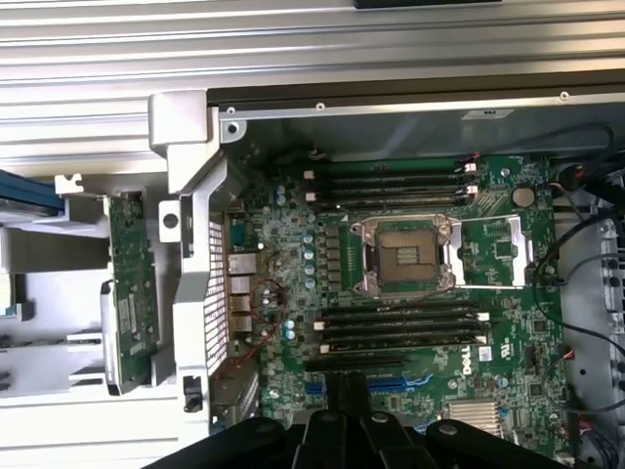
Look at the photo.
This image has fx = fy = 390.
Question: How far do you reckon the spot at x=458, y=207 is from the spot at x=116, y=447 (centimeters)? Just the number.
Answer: 40

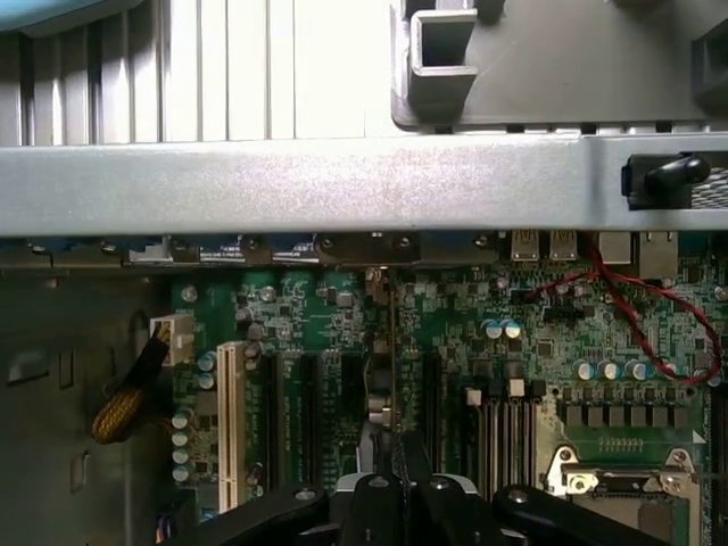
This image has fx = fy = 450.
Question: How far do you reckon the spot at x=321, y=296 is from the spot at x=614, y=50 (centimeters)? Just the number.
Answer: 20

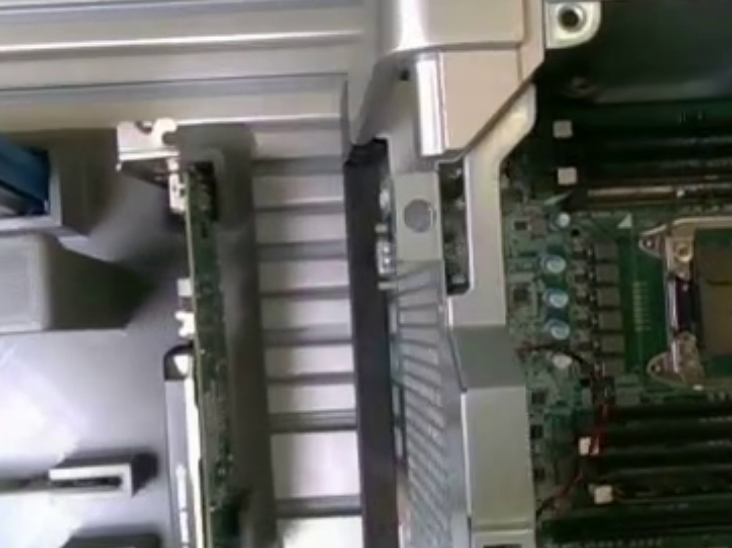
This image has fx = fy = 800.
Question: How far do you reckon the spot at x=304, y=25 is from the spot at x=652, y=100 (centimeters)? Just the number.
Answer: 16

